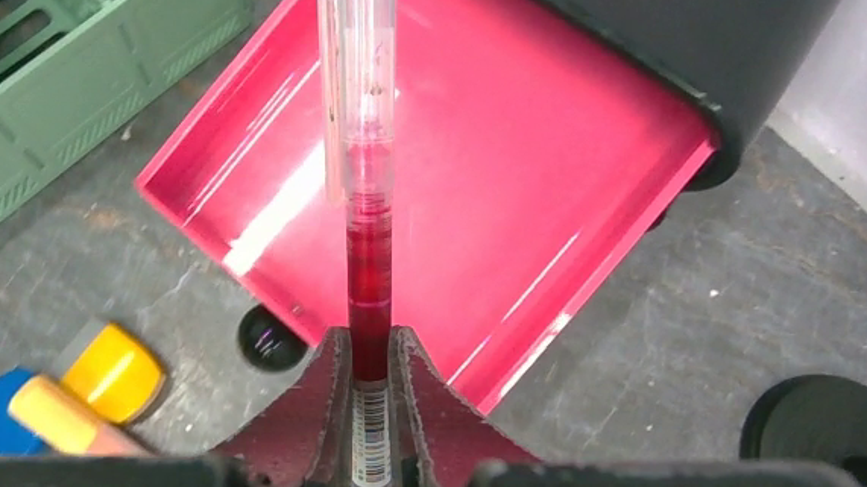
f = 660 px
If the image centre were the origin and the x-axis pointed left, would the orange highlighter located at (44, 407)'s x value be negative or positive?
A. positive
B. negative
A.
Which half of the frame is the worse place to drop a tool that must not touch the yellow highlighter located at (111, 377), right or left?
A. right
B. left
B.
